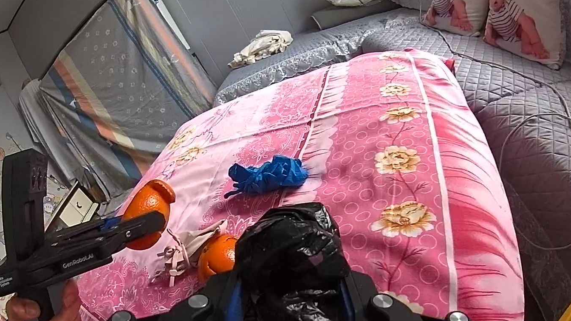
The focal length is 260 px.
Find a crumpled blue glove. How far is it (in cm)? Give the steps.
Position in the image: (267, 173)
Edge pixels: (262, 163), (268, 192)
Size in the image = sqrt((268 - 262)^2 + (192 - 163)^2) = 30 px
True size ≈ 3.7 cm
Depth = focal length * true size / size in the image = 260 * 3.7 / 30 = 32.1 cm
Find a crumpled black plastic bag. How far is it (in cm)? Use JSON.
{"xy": [291, 261], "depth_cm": 9.4}
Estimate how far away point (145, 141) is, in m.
2.10
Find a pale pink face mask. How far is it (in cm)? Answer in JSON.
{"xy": [182, 253], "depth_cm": 27.9}
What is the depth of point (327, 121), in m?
0.39
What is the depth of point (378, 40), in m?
1.07
